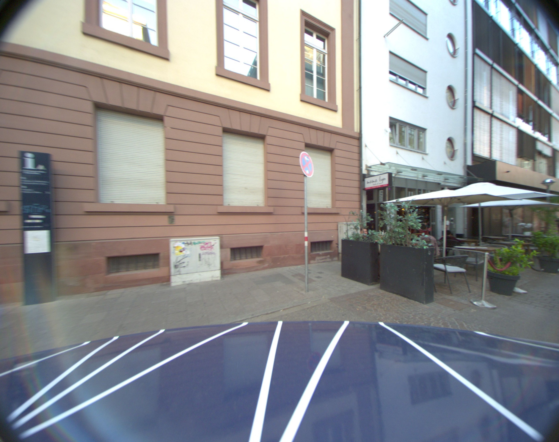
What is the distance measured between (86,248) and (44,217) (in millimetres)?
849

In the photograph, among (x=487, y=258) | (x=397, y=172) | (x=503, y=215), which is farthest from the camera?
(x=503, y=215)

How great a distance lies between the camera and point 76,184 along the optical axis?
13.3ft

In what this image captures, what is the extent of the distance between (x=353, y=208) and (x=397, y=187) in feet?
9.71

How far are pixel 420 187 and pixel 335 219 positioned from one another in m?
5.66

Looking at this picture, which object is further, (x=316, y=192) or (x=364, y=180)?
(x=364, y=180)

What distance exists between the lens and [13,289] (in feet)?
12.0

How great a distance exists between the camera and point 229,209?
5.67 meters

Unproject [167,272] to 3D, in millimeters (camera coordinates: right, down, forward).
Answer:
(-2704, 1170, 4703)

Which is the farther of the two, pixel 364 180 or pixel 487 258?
pixel 364 180

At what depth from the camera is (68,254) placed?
3.97 m

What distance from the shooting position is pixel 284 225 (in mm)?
6228

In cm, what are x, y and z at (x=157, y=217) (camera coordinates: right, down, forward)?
(-291, -15, 463)

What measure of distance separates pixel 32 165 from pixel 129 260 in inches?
91.9

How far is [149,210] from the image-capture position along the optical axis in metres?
4.82

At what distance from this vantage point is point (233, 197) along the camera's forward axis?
18.7 ft

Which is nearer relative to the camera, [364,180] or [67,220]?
[67,220]

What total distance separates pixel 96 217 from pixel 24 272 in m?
1.38

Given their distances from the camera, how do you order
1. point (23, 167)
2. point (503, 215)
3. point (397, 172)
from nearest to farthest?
1. point (23, 167)
2. point (397, 172)
3. point (503, 215)

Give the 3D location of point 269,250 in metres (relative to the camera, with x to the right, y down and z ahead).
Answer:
(-0.35, 0.82, 5.93)

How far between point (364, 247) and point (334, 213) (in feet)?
8.46

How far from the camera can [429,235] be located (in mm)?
10167

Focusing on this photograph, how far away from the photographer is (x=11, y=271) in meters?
3.63
